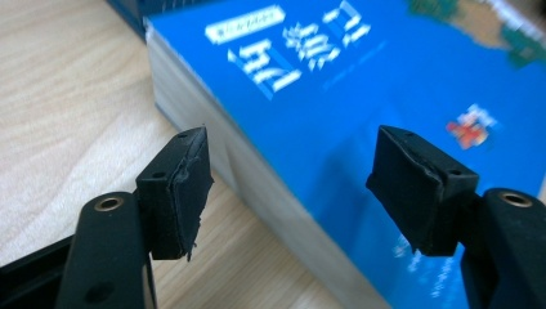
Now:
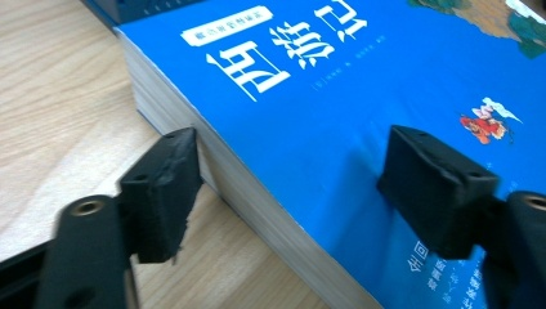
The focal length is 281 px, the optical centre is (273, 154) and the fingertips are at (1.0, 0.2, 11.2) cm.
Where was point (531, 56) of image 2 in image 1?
[519, 66]
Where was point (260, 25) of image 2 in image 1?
[274, 25]
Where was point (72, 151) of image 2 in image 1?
[98, 141]
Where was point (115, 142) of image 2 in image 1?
[136, 133]
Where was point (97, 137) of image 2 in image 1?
[120, 128]
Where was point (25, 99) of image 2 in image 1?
[53, 90]
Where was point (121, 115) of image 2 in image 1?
[140, 107]
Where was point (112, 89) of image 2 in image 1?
[131, 83]
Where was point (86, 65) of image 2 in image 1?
[107, 58]
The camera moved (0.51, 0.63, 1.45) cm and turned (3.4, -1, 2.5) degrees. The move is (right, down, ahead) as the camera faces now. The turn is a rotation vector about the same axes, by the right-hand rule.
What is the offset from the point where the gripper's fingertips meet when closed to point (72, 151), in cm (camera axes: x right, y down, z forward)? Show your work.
Match in image 1: (98, 141)
Lens distortion: small
With the camera's turn undone = (98, 141) rotated by (-3.4, 1, -2.5) degrees = (105, 165)
Disparity in x = 105 - 72 = 33 px
Pixels from centre = 105 - 273 = -168 px
Depth = (focal length × move right - pixels from centre × move ahead) / disparity = (281 × 0.51 - (-168) × 1.45) / 33 = (143.31 - (-243.6)) / 33 = 386.91 / 33 = 11.7 cm
Right of the camera = (x - centre x) × depth / focal length = (72 - 273) × 11.7 / 281 = -8.4 cm
Down from the camera = (y - centre y) × depth / focal length = (151 - 154) × 11.7 / 281 = -0.1 cm
From the fingertips = (right, down, depth) - fingertips = (-8.4, -0.1, 11.7) - (1.0, 0.2, 11.2) = (-9.4, -0.3, 0.5) cm
Between the fingers? no
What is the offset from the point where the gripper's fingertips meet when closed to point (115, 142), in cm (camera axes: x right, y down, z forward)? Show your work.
Match in image 1: (136, 133)
Lens distortion: small
With the camera's turn undone = (136, 133) rotated by (-3.4, 1, -2.5) degrees = (142, 156)
Disparity in x = 142 - 115 = 27 px
Pixels from centre = 142 - 273 = -131 px
Depth = (focal length × move right - pixels from centre × move ahead) / disparity = (281 × 0.51 - (-131) × 1.45) / 27 = (143.31 - (-189.95)) / 27 = 333.26 / 27 = 12.3 cm
Right of the camera = (x - centre x) × depth / focal length = (115 - 273) × 12.3 / 281 = -6.9 cm
Down from the camera = (y - centre y) × depth / focal length = (142 - 154) × 12.3 / 281 = -0.5 cm
From the fingertips = (right, down, depth) - fingertips = (-6.9, -0.5, 12.3) - (1.0, 0.2, 11.2) = (-7.9, -0.7, 1.1) cm
Between the fingers? no
